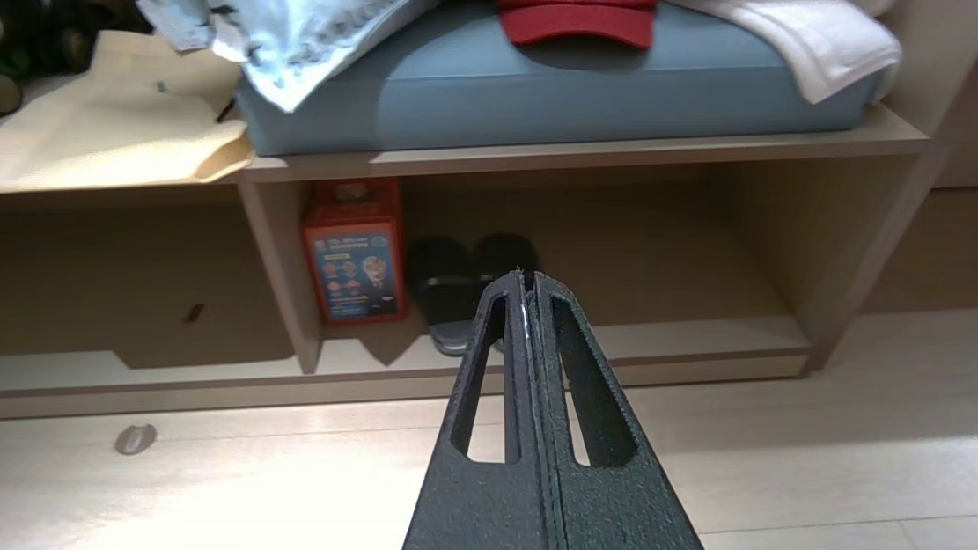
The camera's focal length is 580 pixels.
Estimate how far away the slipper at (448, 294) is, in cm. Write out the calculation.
Real size ≈ 10.5 cm
Opposite edges: (419, 305), (478, 285)
Apparent size = √((478 − 419)² + (305 − 285)²) = 62 px
Distance = focal length × real size ÷ apparent size = 580 × 10.5 ÷ 62 = 98.2 cm
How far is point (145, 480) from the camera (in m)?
0.849
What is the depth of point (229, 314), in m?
0.981
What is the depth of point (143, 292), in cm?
102.5
